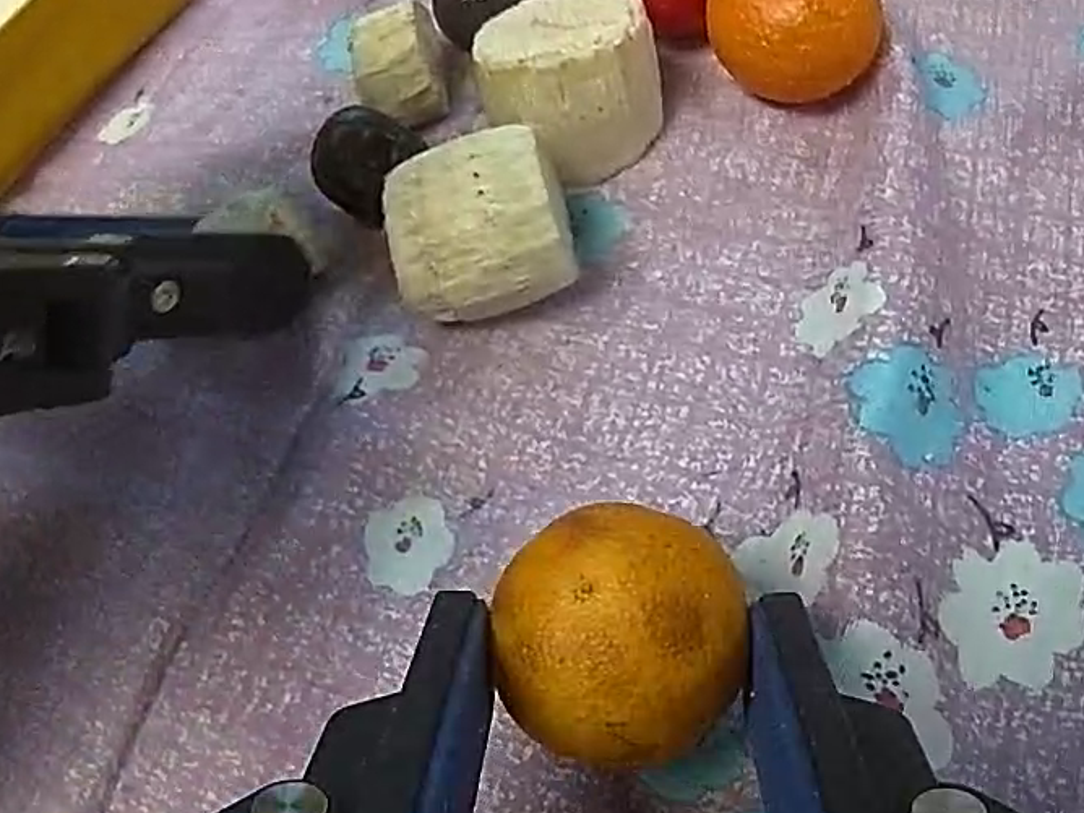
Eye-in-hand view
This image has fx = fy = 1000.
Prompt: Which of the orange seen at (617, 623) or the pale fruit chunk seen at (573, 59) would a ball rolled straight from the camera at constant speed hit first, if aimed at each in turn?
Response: the orange

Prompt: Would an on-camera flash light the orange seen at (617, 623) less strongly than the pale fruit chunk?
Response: no

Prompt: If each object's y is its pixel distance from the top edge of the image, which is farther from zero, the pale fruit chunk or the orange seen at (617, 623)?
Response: the orange

